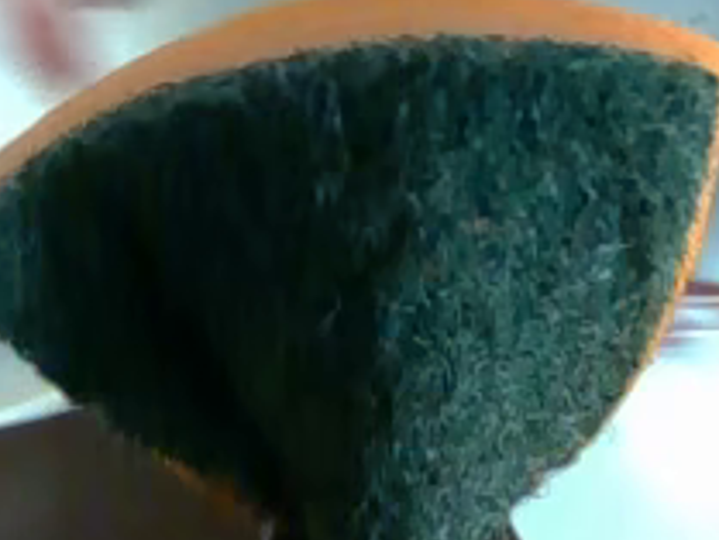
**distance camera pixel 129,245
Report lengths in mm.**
About 77 millimetres.

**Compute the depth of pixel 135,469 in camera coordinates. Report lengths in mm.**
About 216 millimetres.

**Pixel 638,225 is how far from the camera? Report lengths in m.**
About 0.074 metres.

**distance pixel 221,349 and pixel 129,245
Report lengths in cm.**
About 0.9 centimetres.

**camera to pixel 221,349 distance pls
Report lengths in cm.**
About 7.7 centimetres.

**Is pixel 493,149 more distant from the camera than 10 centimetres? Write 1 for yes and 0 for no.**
0

